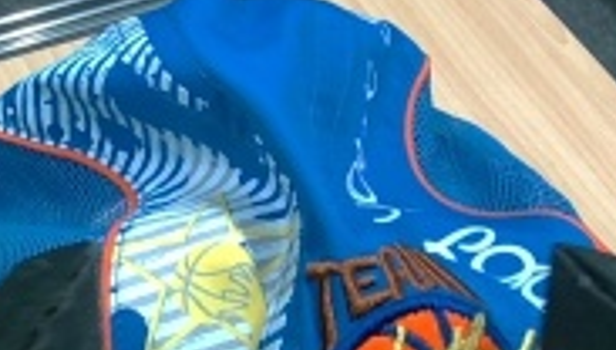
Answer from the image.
How far does the point at <65, 230> lie from the point of view of this shot?
17.2 centimeters
How far does the point at <176, 180> lie from the point of view of this shot?
14.8 centimeters
How far does the blue cap located at <338, 297> lie from the point of view of this shot?
10.9 centimeters
How far does the point at <274, 260> lie from the point of view of this shot?
12.5 centimeters
